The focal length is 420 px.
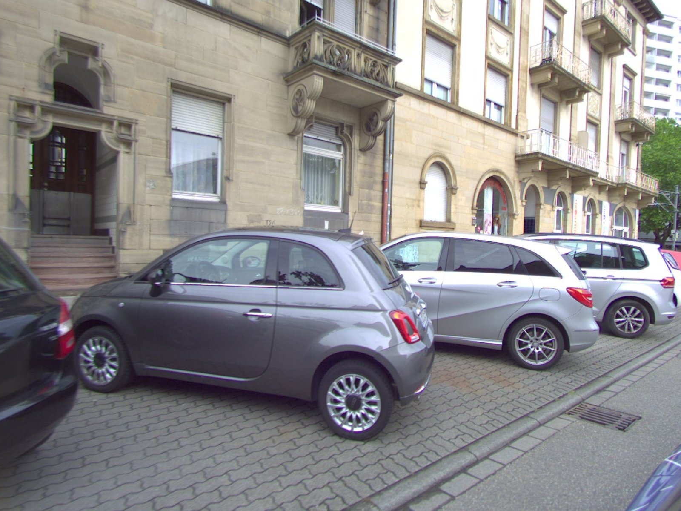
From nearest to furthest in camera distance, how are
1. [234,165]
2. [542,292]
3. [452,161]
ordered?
[542,292], [234,165], [452,161]

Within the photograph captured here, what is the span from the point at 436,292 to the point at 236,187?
525 cm

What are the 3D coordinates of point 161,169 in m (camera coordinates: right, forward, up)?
(-3.37, 7.93, 1.55)

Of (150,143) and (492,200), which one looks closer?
(150,143)

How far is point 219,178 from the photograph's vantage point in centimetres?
898

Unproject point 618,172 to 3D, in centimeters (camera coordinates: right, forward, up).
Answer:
(1481, 2255, 427)

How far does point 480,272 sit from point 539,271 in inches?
26.8

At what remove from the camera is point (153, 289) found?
3.54 meters

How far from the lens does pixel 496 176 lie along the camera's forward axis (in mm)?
15983

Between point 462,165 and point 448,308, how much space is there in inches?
391

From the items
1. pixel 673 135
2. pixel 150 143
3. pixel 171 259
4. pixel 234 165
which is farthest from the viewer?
pixel 673 135

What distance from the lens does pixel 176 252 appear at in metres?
3.63

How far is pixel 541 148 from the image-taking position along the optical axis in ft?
51.7

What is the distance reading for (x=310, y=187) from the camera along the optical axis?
438 inches

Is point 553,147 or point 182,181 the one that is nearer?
point 182,181

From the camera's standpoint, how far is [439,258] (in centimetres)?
555

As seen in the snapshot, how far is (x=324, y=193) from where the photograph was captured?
1148 cm

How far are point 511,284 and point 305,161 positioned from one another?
23.5 feet

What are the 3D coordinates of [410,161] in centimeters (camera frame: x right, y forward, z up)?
(209, 1249, 267)

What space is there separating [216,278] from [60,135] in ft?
26.1

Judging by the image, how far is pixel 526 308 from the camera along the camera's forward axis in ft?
16.6

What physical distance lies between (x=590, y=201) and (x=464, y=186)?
11.5 metres

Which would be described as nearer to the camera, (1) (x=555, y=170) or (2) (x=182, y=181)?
(2) (x=182, y=181)
